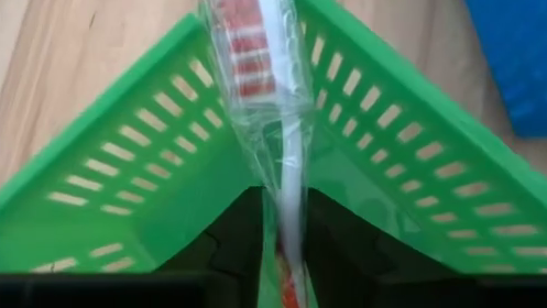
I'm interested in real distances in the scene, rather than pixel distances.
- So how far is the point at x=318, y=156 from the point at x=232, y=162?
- Approximately 3.3 centimeters.
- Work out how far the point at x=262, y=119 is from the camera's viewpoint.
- The depth is 8.3 centimeters.
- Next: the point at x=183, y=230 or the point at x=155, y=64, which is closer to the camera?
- the point at x=155, y=64
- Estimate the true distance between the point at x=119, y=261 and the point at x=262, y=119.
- That's roughly 8.1 centimeters.
